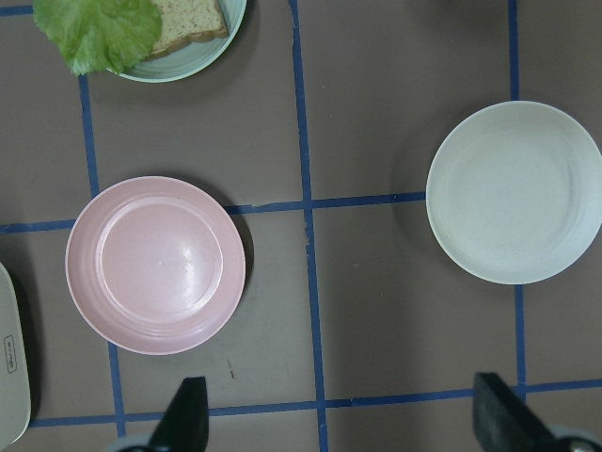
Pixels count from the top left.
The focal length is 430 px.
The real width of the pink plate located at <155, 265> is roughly 21 cm.
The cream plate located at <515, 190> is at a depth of 50 cm.
